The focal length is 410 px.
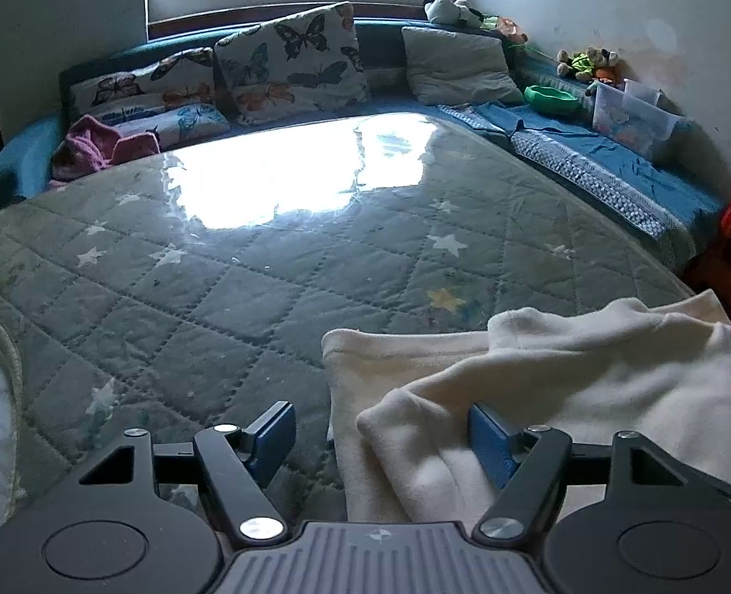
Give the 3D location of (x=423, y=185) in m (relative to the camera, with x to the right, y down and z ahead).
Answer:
(0.050, -0.096, 0.345)

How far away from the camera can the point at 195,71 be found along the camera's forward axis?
1313 millimetres

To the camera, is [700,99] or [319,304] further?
[700,99]

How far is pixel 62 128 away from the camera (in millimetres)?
1153

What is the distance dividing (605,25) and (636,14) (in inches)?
7.88

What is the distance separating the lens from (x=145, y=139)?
104.9 cm

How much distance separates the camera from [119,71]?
123.7 centimetres

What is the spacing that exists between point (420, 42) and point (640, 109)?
1.021 m

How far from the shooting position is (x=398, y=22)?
1638mm

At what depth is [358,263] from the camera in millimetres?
260

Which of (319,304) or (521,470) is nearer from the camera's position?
(521,470)

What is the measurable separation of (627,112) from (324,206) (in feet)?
5.522

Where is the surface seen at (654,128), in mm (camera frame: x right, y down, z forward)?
(1162, -703, 1271)

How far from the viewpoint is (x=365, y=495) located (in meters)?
0.137

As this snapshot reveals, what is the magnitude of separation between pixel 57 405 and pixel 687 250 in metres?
1.449

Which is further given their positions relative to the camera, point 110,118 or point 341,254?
point 110,118

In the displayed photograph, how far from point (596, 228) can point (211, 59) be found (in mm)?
1556

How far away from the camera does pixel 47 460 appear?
14.3 centimetres

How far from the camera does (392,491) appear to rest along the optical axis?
0.138m

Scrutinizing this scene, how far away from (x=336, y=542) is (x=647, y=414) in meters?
0.169

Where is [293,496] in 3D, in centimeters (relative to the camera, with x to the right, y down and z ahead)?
(-2.9, 7.8, 14.7)

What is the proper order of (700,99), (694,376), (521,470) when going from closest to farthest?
(521,470), (694,376), (700,99)

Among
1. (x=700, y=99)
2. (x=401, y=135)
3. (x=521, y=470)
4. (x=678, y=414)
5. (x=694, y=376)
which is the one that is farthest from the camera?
(x=700, y=99)
